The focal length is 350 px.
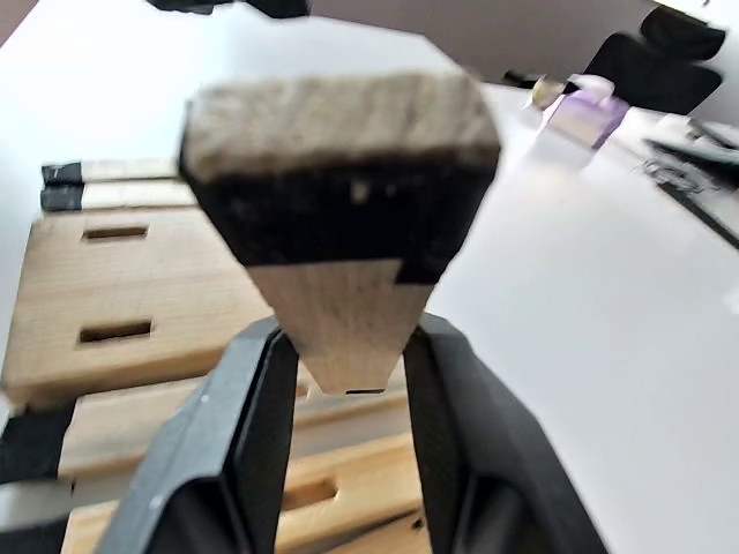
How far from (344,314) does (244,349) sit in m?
0.024

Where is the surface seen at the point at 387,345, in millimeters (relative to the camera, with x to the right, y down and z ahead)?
(5, 11, 78)

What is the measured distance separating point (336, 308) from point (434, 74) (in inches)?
1.47

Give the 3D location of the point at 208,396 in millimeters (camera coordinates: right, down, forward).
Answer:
(-27, 18, 62)

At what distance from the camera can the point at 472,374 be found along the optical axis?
2.61 inches

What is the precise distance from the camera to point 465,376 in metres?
0.066

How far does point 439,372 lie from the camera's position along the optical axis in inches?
2.64

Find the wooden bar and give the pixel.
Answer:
(341, 186)

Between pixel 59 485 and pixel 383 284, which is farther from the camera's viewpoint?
pixel 59 485

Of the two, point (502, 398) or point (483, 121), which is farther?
point (502, 398)

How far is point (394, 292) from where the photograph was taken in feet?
0.192

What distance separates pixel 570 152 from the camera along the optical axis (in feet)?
1.734

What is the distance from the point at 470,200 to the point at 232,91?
0.031 metres

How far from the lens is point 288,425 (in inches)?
3.11

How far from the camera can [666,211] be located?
47.5 cm

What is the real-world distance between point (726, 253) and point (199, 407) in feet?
2.056

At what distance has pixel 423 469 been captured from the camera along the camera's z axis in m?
0.075
